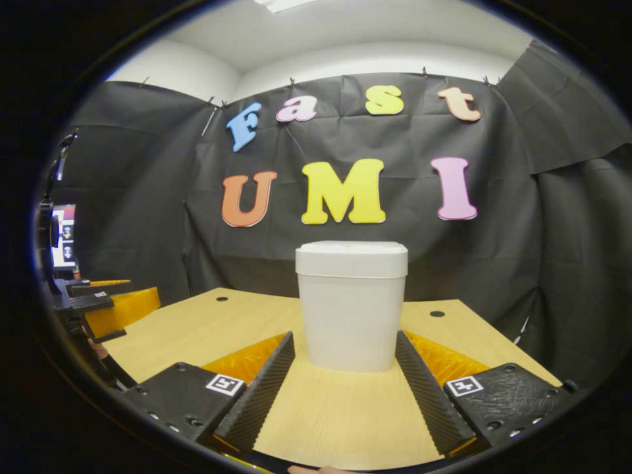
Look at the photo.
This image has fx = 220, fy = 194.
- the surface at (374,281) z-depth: 33 centimeters.
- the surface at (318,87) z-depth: 94 centimeters.
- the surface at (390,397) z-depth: 26 centimeters.
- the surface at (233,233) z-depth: 100 centimeters.
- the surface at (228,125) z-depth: 106 centimeters.
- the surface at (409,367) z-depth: 10 centimeters.
